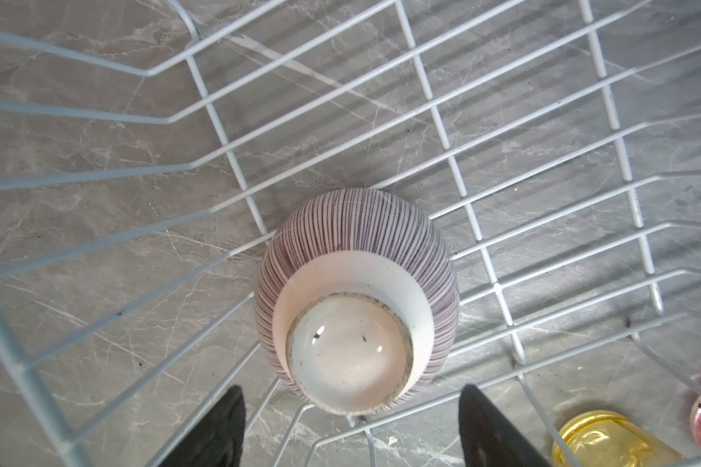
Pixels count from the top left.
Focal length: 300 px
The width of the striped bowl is 9.4 cm.
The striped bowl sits 11.3 cm from the camera.
